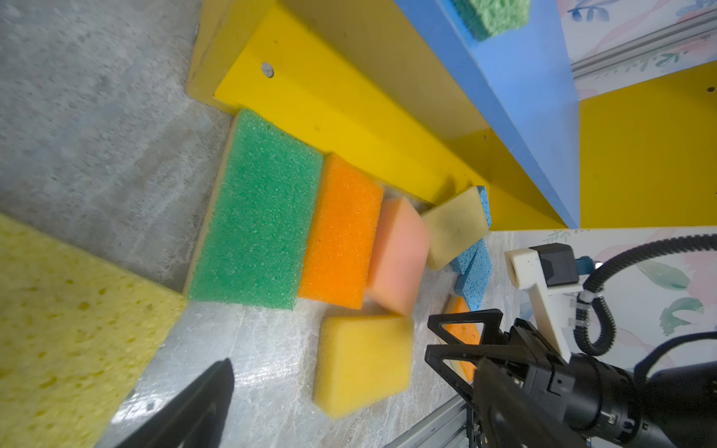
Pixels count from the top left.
Input: Which of the orange sponge near (342, 230) and the green sponge near (247, 263) is at the greater distance from the camera? Answer in a sentence.
Output: I'd go with the orange sponge.
Input: Before the grasp: does the green sponge near (247, 263) fit within a 10 cm grip aperture? Write 1 for yes and 0 for no.
Output: 1
Input: how long is the thing, the orange sponge near (342, 230)
[cm] Tell me briefly.
Output: Roughly 11.3 cm at its longest.
Input: Range to the yellow sponge near (364, 358) in cm? Tell me briefly.
Output: About 22.7 cm from the camera.
